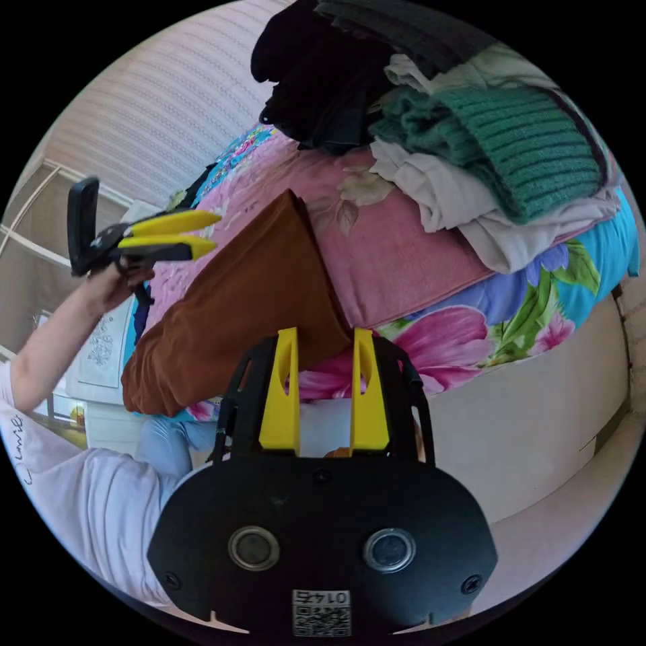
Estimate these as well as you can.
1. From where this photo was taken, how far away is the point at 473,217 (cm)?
9.0 centimetres
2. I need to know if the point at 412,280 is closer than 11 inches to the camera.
yes
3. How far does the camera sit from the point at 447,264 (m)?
0.126 metres
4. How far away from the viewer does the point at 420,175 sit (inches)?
4.2 inches
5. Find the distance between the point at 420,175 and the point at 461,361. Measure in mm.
164 millimetres
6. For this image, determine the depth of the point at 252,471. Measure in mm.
45 millimetres
